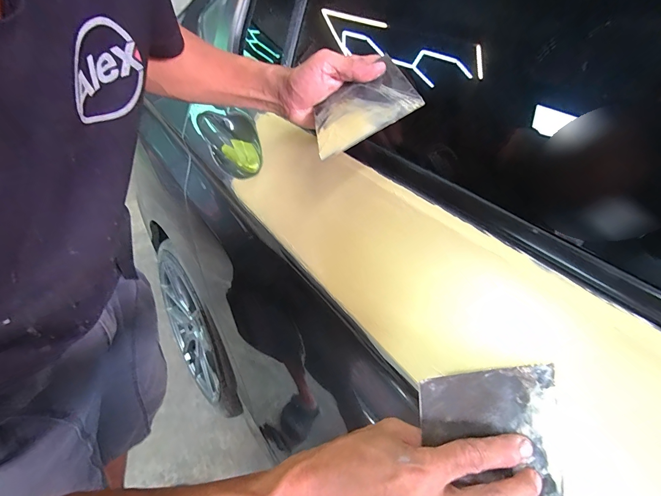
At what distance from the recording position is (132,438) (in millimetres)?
709

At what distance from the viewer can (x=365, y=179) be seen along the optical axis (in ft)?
1.268

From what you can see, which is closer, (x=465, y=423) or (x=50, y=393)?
(x=465, y=423)

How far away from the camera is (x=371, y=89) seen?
372 millimetres

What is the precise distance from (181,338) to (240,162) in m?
0.941

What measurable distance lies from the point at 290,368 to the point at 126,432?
346mm

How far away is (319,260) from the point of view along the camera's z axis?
16.55 inches

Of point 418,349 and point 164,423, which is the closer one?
point 418,349

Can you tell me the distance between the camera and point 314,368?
613mm

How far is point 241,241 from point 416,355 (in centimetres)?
48.6

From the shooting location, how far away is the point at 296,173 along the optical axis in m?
0.464

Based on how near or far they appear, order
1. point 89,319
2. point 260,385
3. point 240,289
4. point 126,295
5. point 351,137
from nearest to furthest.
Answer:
point 351,137, point 89,319, point 126,295, point 240,289, point 260,385

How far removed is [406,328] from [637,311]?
176 millimetres

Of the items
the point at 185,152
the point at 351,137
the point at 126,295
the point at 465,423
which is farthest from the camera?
the point at 185,152

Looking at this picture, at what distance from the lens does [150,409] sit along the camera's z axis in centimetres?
71.3

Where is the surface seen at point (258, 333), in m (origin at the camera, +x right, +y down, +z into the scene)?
(-0.171, 0.204, 0.793)

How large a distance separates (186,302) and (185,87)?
764 millimetres

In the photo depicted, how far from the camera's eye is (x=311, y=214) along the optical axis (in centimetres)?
43.9

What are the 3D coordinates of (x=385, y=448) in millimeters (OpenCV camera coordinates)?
(42, 151, 251)

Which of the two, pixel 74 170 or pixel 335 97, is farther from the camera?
pixel 335 97

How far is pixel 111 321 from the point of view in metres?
0.492

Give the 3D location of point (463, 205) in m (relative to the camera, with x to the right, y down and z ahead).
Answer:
(0.126, -0.041, 0.315)

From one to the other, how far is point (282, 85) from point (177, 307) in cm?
98.2
